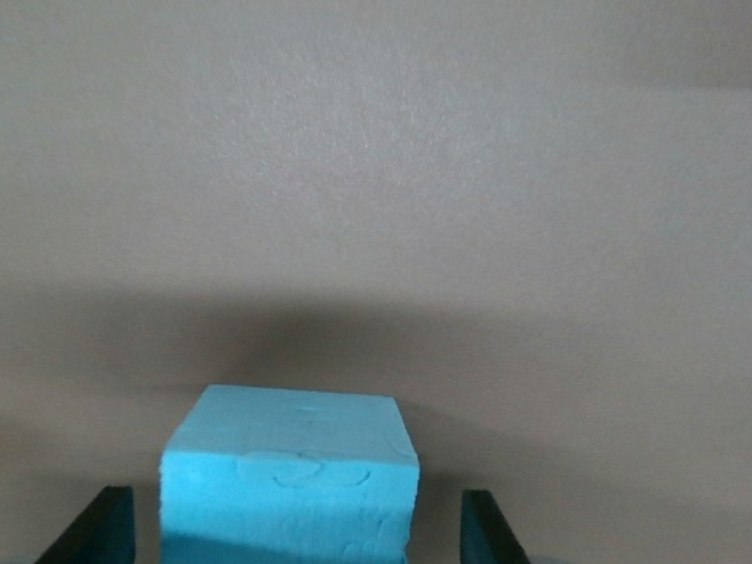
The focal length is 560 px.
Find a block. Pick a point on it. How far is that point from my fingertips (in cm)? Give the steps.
Where the fingertips would meet: pixel (299, 502), depth ≈ 16.4 cm
Block: pixel (290, 486), depth ≈ 12.9 cm
Forward = object depth − fingertip depth = 12.9 − 16.4 = -3.5 cm
Right of the fingertips ≈ 0.0 cm
Down from the fingertips ≈ -1.7 cm
Straight-line distance = √(forward² + right² + down²) = √((-3.5)² + 0.0² + (-1.7)²) = 3.9 cm
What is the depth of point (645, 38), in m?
0.176
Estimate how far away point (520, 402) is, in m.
0.187
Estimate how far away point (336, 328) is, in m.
0.184
